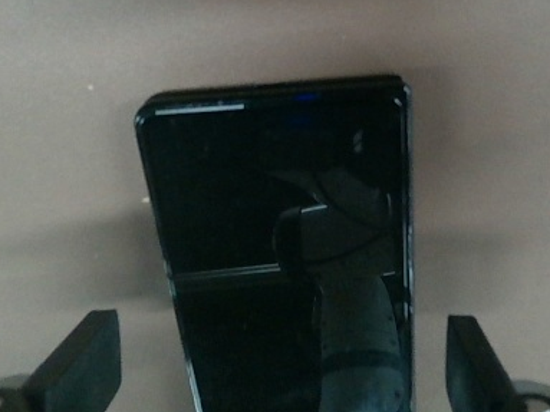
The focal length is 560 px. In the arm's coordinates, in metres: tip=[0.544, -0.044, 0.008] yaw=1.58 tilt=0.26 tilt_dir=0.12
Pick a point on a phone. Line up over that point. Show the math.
Phone: pixel (280, 269)
Going straight down, the gripper lands at: (289, 317)
Error right in the picture ≈ -0.002 m
Error up in the picture ≈ 0.017 m
Picture right, in the arm's axes = (cos(yaw), sin(yaw)) = (cos(1.58), sin(1.58)) = (-0.009, 1.000)
Picture up, in the arm's axes = (-sin(yaw), cos(yaw)) = (-1.000, -0.009)
Move = error right × picture right + error up × picture up = -0.002 × (-0.009, 1.000) + 0.017 × (-1.000, -0.009) = (-0.017, -0.002) m
New position = tip + move = (0.544, -0.044) + (-0.017, -0.002) = (0.527, -0.046) m
Length of the move = √((-0.017)² + (-0.002)²) = 0.017 m
Lined up before moving (within 0.02 m)? 0.017 < 0.02, so yes
